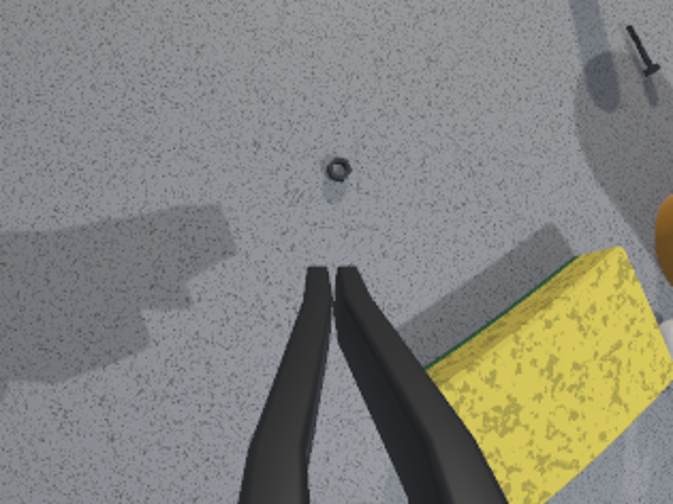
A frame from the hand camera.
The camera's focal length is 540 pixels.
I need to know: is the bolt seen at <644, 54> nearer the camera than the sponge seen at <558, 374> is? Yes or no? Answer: No.
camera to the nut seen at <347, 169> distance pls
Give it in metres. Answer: 0.236
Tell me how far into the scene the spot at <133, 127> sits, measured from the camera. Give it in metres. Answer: 0.222
